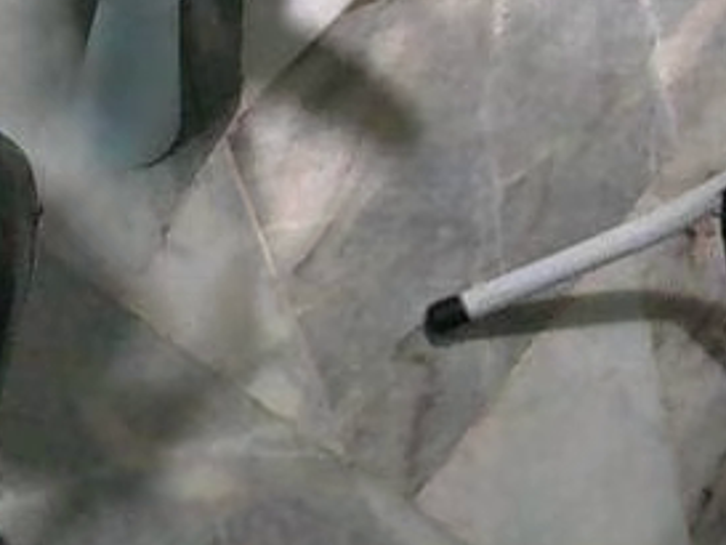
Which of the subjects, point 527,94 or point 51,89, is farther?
point 527,94

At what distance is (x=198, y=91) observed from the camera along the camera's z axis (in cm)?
83.4

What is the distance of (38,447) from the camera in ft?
2.51

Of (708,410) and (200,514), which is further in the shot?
(708,410)

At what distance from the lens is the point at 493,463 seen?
859 mm

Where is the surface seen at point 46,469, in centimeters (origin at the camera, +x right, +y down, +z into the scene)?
(-22.5, 13.9, 76.5)

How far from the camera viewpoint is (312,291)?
0.84 metres

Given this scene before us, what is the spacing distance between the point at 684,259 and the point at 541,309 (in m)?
0.14

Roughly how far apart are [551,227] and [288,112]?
0.24m

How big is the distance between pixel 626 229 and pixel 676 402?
179 millimetres

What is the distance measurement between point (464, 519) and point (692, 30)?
474 millimetres

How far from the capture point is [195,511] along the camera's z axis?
2.591 feet

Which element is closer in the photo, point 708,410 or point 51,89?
point 51,89

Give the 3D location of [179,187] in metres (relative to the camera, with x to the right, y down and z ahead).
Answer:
(-0.143, -0.066, 0.821)

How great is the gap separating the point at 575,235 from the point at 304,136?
24.2cm

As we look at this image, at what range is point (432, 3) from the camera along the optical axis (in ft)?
2.95

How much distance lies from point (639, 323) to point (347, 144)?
28.5cm

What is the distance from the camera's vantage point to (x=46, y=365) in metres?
0.77

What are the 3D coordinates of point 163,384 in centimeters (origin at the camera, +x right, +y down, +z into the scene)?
(-14.8, 8.2, 79.7)

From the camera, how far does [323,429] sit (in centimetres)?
82.5

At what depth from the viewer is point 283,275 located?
0.83m
